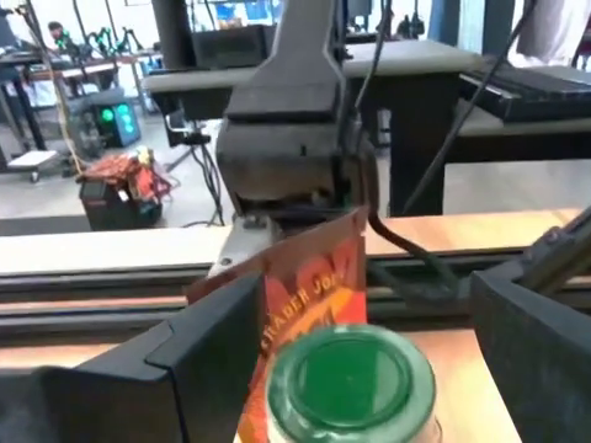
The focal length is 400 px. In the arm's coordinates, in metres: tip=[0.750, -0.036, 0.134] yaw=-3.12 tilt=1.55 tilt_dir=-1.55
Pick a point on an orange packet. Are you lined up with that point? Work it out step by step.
Orange packet: at (301, 295)
Going straight down, the gripper lands at: (368, 331)
Offset right in the picture ≈ -0.022 m
Offset up in the picture ≈ 0.034 m
Picture right, in the arm's axes = (cos(yaw), sin(yaw)) = (cos(-3.12), sin(-3.12)) = (-1.000, -0.022)
Picture up, in the arm's axes = (-sin(yaw), cos(yaw)) = (0.022, -1.000)
Move = offset right × picture right + offset up × picture up = -0.022 × (-1.000, -0.022) + 0.034 × (0.022, -1.000) = (0.023, -0.034) m
Goal = tip + move = (0.750, -0.036) + (0.023, -0.034) = (0.773, -0.070) m
Distance to move = √(0.023² + (-0.034)²) = 0.041 m
Lined up (within 0.02 m)? 0.041 ≥ 0.02, so no
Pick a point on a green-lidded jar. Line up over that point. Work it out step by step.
Green-lidded jar: at (349, 378)
Going straight down, the gripper lands at: (368, 331)
Offset right in the picture ≈ -0.006 m
Offset up in the picture ≈ -0.015 m
Picture right, in the arm's axes = (cos(yaw), sin(yaw)) = (cos(-3.12), sin(-3.12)) = (-1.000, -0.022)
Picture up, in the arm's axes = (-sin(yaw), cos(yaw)) = (0.022, -1.000)
Move = offset right × picture right + offset up × picture up = -0.006 × (-1.000, -0.022) + (-0.015) × (0.022, -1.000) = (0.006, 0.015) m
Goal = tip + move = (0.750, -0.036) + (0.006, 0.015) = (0.756, -0.021) m
Distance to move = √(0.006² + 0.015²) = 0.016 m
Already lined up (within 0.02 m)? 0.016 < 0.02, so yes
